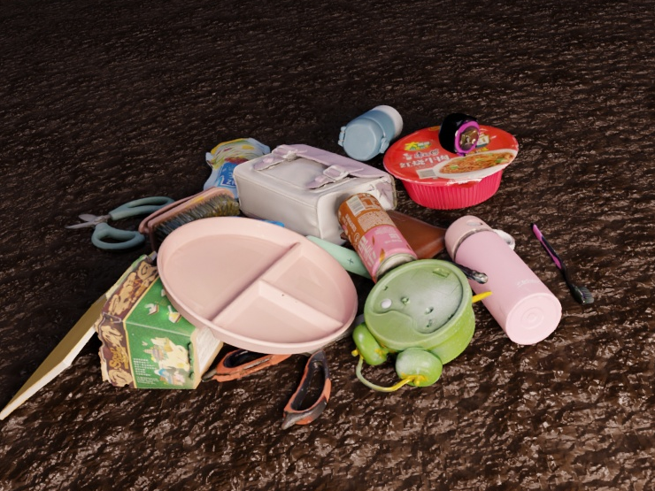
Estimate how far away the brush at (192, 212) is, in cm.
115.8
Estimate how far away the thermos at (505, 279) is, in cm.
93.6
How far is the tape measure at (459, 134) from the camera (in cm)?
112.5
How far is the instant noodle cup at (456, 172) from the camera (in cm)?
117.1
